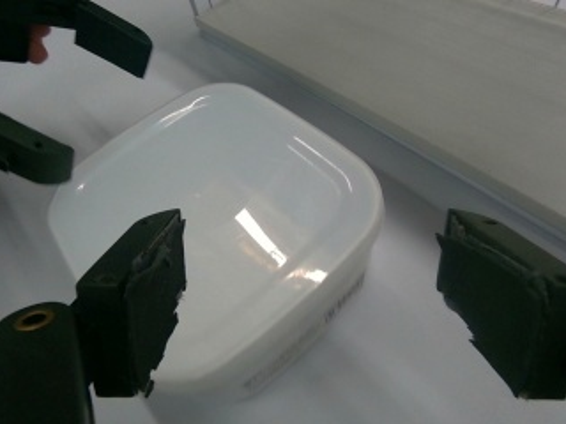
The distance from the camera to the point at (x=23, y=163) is 145 mm.
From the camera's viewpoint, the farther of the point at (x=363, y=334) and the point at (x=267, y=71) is the point at (x=267, y=71).
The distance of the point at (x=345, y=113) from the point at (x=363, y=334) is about 147 mm.
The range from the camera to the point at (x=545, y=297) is 67 mm.
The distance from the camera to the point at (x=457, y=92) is 231 mm.
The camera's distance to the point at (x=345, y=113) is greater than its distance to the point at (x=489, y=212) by 57 mm.
